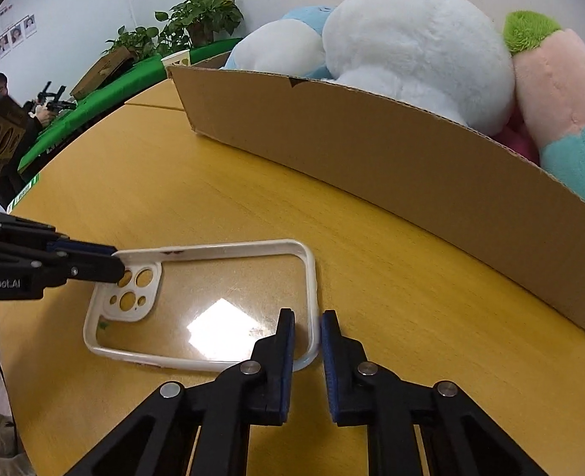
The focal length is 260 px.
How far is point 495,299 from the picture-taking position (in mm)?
116

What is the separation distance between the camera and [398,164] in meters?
0.12

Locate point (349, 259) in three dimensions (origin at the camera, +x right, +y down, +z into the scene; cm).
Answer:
(3.2, 1.2, 14.4)

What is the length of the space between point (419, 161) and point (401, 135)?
1.6 cm

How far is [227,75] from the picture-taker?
15.3 cm

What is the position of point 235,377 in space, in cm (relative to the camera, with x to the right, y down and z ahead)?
(-1.8, 4.2, 7.0)

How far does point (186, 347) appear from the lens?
0.386ft

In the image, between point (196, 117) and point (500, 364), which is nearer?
point (500, 364)

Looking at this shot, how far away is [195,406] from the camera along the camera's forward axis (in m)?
0.06

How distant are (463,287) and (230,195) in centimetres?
16.7

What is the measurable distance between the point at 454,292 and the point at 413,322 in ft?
0.11

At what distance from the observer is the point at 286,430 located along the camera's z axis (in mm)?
93

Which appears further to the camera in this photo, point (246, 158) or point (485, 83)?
point (246, 158)

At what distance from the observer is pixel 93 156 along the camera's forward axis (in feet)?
0.97

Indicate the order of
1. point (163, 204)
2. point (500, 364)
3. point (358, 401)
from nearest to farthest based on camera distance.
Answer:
point (358, 401) → point (500, 364) → point (163, 204)

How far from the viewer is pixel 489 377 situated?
9.1cm

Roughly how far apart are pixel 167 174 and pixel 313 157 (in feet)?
0.47

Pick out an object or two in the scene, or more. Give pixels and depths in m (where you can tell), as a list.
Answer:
- pink-and-teal plush (575, 113)
- blue plush (278, 42)
- white plush (415, 37): 0.119 m
